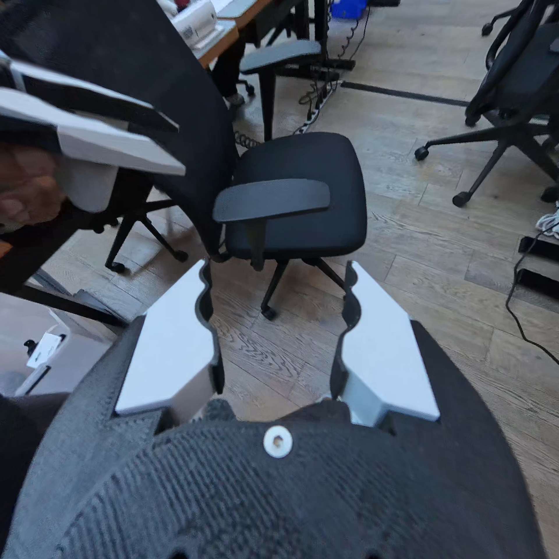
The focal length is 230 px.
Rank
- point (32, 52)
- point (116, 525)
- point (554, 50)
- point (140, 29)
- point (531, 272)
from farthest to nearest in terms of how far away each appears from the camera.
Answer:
point (531, 272) → point (554, 50) → point (140, 29) → point (32, 52) → point (116, 525)

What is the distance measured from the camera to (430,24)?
1922mm

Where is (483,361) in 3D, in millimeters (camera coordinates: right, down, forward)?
(802, 324, 923)

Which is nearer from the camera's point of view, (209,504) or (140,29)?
(209,504)

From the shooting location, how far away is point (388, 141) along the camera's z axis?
4.802 ft

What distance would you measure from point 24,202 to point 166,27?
705 millimetres

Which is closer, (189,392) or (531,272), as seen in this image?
(189,392)

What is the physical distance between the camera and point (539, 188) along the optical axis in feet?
3.832

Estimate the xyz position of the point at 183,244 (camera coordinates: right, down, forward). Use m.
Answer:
(-0.573, -0.206, 1.401)

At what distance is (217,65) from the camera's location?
1.620 meters

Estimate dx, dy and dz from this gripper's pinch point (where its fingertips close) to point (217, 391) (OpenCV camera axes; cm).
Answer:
(-2.0, 5.1, -7.6)

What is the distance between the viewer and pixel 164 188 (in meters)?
0.523

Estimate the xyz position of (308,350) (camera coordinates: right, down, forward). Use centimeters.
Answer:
(13.1, 31.7, 104.8)

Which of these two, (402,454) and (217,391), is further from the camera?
(217,391)

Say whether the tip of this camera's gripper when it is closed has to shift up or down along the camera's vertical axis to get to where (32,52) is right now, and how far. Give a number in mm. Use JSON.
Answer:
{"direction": "up", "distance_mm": 307}

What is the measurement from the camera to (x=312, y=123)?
1648 millimetres

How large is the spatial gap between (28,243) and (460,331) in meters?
1.472

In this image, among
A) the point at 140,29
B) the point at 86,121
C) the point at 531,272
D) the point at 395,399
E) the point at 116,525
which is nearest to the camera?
the point at 116,525

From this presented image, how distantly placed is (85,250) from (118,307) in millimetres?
538

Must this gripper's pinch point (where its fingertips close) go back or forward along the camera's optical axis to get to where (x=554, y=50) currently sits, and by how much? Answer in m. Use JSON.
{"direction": "forward", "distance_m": 0.533}

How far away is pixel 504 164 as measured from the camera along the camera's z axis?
4.135 ft

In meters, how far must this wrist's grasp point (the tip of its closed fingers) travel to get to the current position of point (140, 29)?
0.696

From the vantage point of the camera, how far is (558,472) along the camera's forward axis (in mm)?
771

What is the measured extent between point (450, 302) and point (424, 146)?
90.3 centimetres

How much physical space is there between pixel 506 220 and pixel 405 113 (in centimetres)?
94.7

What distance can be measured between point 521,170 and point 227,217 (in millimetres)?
1622

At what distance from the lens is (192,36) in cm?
72.2
